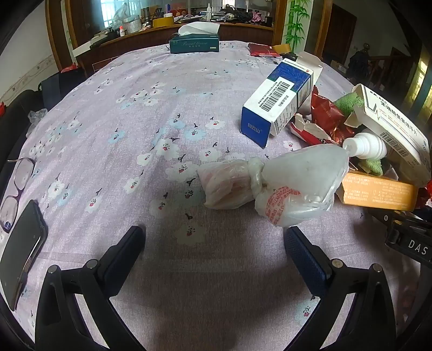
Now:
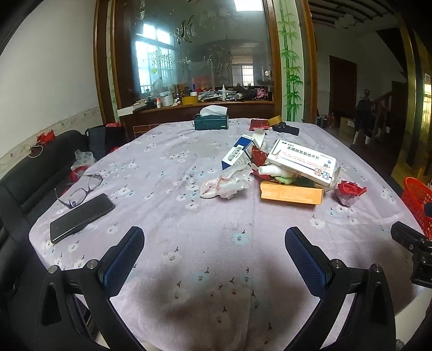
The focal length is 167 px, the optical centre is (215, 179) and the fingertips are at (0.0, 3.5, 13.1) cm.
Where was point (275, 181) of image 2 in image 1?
[358, 169]
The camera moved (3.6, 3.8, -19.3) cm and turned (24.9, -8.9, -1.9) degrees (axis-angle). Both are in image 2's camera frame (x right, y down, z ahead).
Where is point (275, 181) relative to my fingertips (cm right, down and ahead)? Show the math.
In image 1: (358, 169)
Lens distortion: too large to triangulate
Depth ≈ 27.7 cm
Right of the camera ≈ 10.5 cm
Down from the camera ≈ 0.4 cm
From the fingertips = (right, down, depth) − fingertips = (10.5, 0.4, 27.7) − (0.0, 3.5, 13.1) = (10.5, -3.1, 14.6) cm
Between the fingers? no
